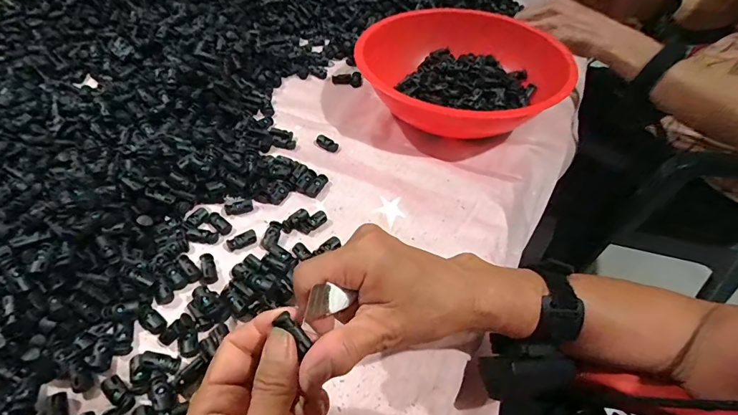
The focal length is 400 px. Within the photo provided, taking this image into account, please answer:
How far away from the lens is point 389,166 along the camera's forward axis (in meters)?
0.450

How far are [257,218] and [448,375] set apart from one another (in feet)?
0.737

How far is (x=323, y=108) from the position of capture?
0.523 metres

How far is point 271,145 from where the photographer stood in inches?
18.28

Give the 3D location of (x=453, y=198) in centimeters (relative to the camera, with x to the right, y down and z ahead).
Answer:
(8.7, -0.9, 42.1)

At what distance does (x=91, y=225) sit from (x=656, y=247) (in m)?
0.761

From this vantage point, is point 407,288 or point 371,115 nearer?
point 407,288

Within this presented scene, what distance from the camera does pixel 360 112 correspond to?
517mm

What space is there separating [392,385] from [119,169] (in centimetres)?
31.9

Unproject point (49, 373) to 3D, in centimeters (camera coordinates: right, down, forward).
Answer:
(-23.3, 12.0, 28.0)

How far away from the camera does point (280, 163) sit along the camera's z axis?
1.438 feet

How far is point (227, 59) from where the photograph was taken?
0.498 m

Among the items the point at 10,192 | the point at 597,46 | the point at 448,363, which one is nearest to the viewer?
the point at 448,363

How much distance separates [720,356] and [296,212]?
1.140ft

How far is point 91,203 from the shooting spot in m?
0.346

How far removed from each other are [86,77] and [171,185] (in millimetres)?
283

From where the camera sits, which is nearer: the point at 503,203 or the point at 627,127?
the point at 503,203

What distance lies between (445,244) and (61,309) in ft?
1.067

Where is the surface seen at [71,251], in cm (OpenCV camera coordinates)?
(-23.8, 3.5, 31.0)

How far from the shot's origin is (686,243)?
0.637m

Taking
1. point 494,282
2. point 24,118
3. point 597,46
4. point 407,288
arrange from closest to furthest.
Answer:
1. point 407,288
2. point 494,282
3. point 24,118
4. point 597,46

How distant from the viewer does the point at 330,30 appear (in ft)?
2.109

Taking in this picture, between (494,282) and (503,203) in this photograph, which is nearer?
(494,282)
